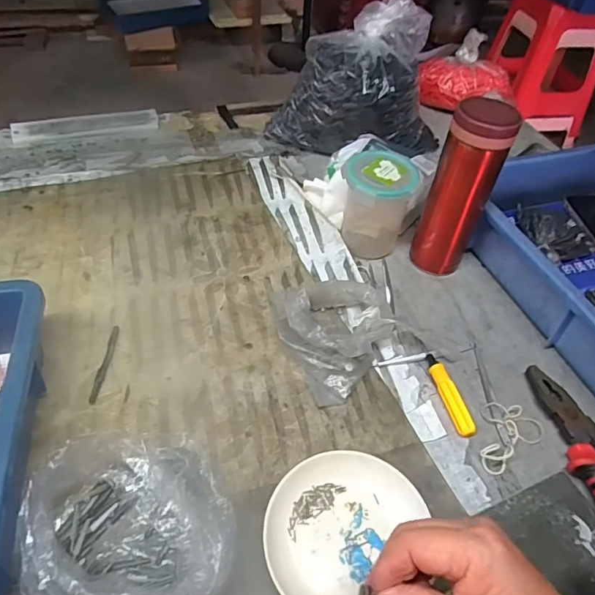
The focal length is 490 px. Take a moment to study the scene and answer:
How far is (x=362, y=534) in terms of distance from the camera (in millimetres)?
365

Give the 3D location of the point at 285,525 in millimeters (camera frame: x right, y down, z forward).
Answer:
(-9, 166, 364)

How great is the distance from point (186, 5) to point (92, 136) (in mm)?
1944

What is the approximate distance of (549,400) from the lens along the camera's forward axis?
44.8 centimetres

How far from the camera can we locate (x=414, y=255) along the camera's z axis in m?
0.576

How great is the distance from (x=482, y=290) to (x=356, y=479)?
27.9cm

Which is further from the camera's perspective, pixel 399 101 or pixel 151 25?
pixel 151 25

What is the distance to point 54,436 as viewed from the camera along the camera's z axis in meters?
0.404

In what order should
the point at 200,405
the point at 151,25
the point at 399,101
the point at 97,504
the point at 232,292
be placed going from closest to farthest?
1. the point at 97,504
2. the point at 200,405
3. the point at 232,292
4. the point at 399,101
5. the point at 151,25

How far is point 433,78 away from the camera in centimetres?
80.1

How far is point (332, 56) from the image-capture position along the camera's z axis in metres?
0.628

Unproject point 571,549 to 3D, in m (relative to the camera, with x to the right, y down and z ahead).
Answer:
(0.193, 0.177, 0.352)

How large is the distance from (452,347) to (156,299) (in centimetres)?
30.5

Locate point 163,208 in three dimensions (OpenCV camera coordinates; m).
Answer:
(-0.165, -0.110, 0.604)

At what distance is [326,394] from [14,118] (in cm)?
211.8

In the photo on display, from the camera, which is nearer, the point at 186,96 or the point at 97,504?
the point at 97,504

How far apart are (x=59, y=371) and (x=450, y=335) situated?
379mm

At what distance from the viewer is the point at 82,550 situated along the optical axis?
0.347 m

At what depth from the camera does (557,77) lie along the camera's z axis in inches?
87.15

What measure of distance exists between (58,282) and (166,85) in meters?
2.074

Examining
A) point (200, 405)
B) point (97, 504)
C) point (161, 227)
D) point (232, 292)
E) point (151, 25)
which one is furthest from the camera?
point (151, 25)

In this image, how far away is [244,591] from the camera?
0.346 m

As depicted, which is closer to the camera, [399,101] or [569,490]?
[569,490]
